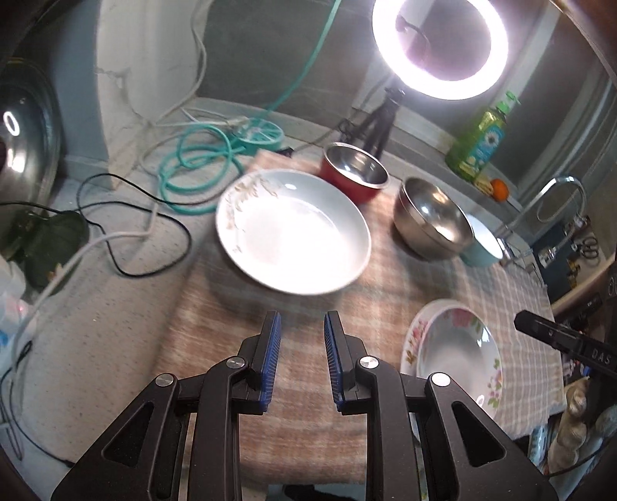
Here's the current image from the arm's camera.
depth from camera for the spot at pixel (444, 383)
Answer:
61 millimetres.
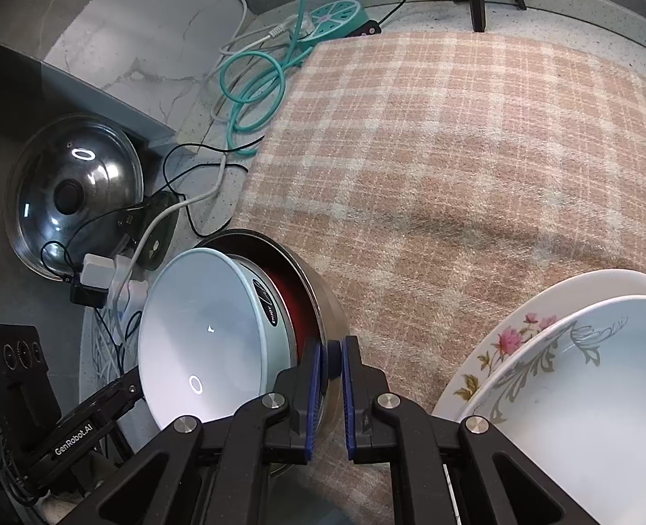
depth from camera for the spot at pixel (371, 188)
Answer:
198 millimetres.
